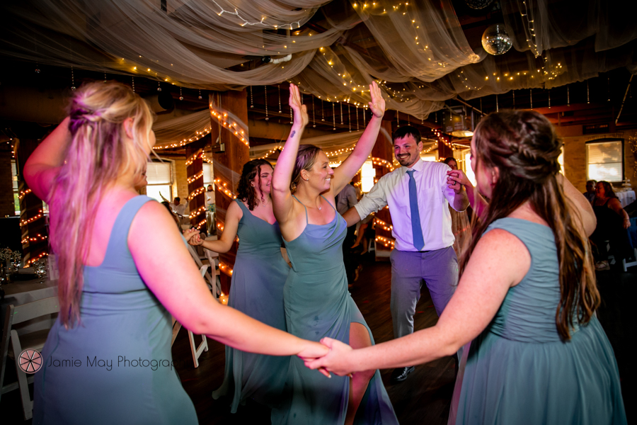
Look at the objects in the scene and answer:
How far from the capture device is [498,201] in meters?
1.10

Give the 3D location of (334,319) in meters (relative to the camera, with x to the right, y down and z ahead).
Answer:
(0.08, 0.52, 1.95)

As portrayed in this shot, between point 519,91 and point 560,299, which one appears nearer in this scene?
point 560,299

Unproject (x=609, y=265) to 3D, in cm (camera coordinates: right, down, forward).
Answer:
(468, 85, 638)

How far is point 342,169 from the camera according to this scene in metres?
2.41

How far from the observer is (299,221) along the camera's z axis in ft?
6.41

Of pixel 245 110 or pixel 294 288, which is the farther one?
pixel 245 110

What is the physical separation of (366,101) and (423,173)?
8.29 feet

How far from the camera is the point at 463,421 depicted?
1.18 meters

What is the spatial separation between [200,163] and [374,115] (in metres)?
8.31

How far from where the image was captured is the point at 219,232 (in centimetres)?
450

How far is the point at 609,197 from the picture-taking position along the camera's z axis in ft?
21.1

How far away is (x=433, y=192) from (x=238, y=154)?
242 cm

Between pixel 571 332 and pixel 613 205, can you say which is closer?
pixel 571 332

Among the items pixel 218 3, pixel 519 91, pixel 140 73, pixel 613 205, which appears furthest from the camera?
pixel 519 91

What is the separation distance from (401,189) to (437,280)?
2.31ft

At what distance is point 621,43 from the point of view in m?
3.52

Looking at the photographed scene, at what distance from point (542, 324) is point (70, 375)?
3.97 ft

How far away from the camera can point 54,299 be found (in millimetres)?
2418

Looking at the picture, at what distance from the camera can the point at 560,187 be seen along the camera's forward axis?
1108 millimetres

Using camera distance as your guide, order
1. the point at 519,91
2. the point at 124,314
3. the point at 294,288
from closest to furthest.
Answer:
the point at 124,314, the point at 294,288, the point at 519,91

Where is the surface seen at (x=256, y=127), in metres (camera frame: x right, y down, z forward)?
(-1.30, -1.77, 8.31)

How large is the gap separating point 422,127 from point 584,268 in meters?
10.3
